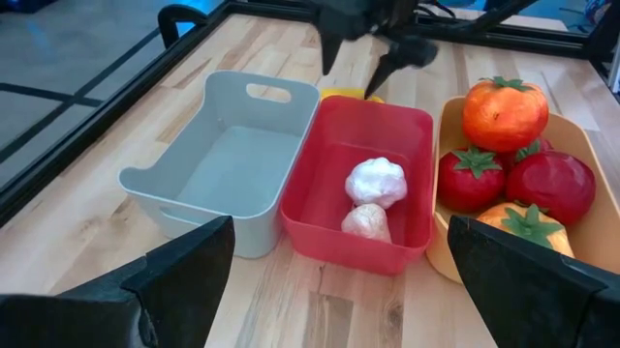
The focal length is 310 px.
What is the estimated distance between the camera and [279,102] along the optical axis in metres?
0.38

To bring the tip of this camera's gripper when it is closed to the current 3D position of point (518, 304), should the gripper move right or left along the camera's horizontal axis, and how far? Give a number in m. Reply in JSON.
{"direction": "right", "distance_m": 0.040}

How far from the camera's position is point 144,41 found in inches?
92.63

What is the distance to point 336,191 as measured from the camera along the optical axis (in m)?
0.36

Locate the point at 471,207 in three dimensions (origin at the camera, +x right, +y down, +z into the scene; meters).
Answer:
(0.159, 0.030, 0.314)

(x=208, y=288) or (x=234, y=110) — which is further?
(x=234, y=110)

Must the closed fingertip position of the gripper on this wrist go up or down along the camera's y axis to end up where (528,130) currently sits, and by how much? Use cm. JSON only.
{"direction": "up", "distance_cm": 6.1}

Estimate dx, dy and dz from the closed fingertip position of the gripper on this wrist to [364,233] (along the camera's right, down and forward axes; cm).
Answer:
(3.6, 3.1, 17.3)

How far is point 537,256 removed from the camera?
7.3 cm

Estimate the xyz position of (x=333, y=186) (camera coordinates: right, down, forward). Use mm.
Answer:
(24, 10, 361)

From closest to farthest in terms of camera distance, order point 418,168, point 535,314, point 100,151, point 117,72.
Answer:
point 535,314
point 418,168
point 100,151
point 117,72

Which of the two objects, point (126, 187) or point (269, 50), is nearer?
point (126, 187)

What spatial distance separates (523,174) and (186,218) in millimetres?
298

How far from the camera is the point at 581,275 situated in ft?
0.21

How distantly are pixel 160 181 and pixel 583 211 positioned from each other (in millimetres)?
384

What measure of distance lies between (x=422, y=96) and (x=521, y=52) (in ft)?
0.93

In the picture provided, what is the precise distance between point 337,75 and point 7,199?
451mm

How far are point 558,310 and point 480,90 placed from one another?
28.5 centimetres

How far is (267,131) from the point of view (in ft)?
1.36

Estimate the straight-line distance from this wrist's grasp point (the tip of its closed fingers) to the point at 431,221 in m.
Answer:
0.17

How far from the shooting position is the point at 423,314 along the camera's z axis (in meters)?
0.27

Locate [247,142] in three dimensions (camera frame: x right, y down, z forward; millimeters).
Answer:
(-84, -45, 402)

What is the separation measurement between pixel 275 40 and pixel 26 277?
1.679ft

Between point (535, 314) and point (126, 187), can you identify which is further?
point (126, 187)

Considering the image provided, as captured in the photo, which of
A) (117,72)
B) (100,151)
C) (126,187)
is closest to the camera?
(126,187)

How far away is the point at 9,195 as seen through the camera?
0.32 m

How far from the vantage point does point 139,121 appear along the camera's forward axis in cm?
42.8
